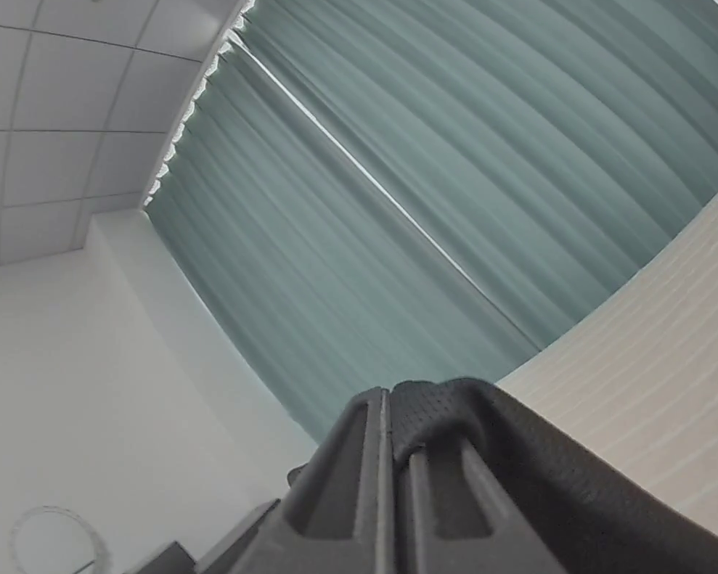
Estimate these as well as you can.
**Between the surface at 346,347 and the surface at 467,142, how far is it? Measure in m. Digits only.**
1.3

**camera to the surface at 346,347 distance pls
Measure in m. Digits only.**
2.3

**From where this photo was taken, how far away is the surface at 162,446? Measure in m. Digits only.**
2.3

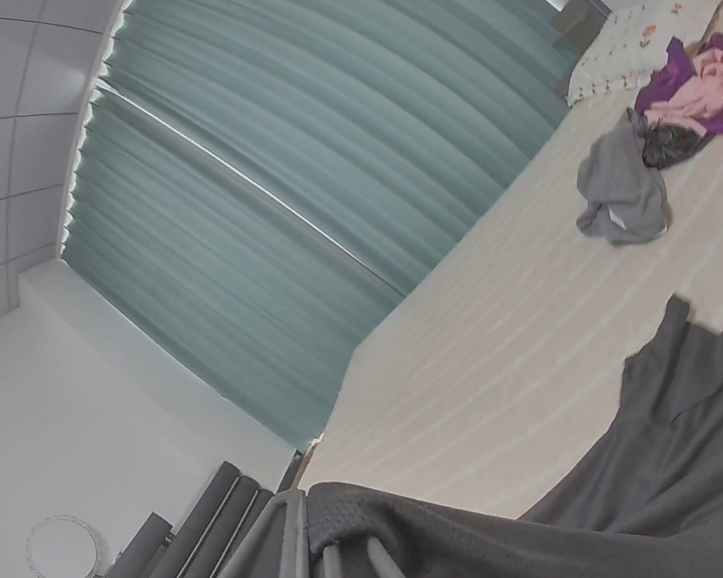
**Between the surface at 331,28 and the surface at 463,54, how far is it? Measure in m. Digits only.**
0.7

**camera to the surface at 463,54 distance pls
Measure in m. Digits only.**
1.4

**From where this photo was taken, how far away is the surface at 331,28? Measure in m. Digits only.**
1.4

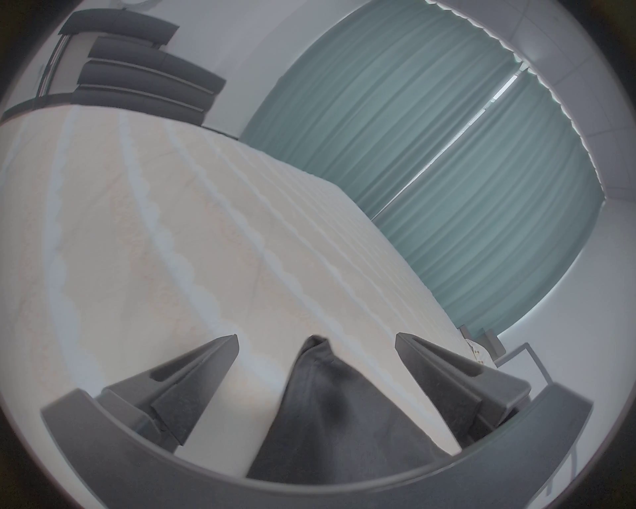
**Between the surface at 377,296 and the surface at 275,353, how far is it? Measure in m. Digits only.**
0.2

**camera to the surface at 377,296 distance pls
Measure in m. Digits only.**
0.3

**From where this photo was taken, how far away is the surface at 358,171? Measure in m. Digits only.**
1.3

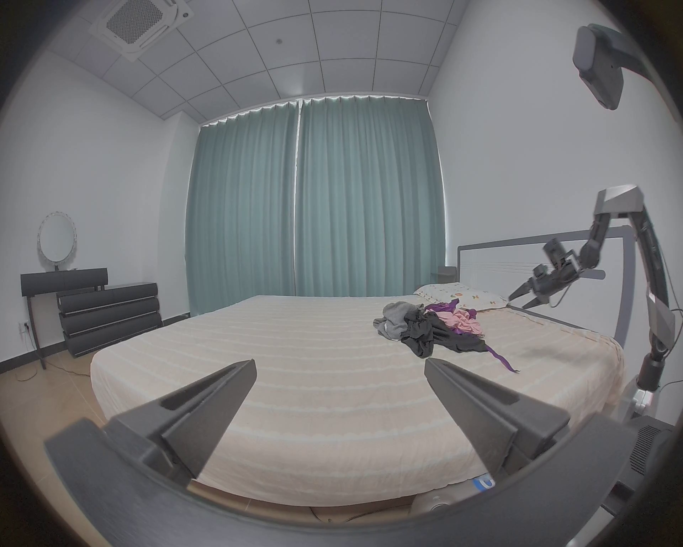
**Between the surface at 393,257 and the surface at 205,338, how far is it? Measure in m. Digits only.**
1.8

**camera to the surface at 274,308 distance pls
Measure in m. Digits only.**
1.2

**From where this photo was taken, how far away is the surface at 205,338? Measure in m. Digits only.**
0.6

